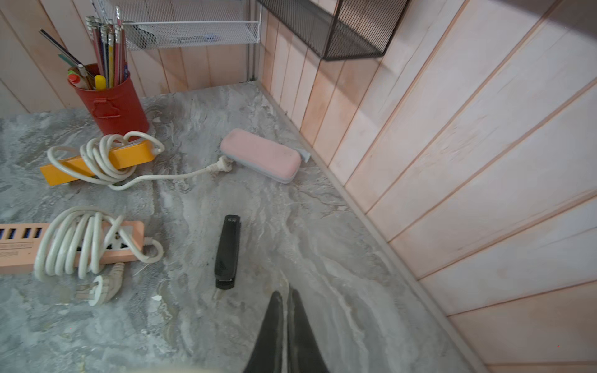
real length of the pink pencil case, in metres? A rough figure will do. -> It's about 0.17m long.
Can I get the width of the pink pencil case, in metres? A rough figure will do. -> I'd estimate 0.07m.
Along the viewing direction, how far away is the pink pencil case, in metres? A rough figure will do. -> About 0.44m from the camera.
Please give distance of the red pencil cup at (x=115, y=108) from the pink pencil case at (x=258, y=153). In metres, please. A rough figure will do. -> Around 0.28m, point to point.
Camera-to-red pencil cup range, in metres? A rough figure will do. -> Roughly 0.39m from the viewpoint.
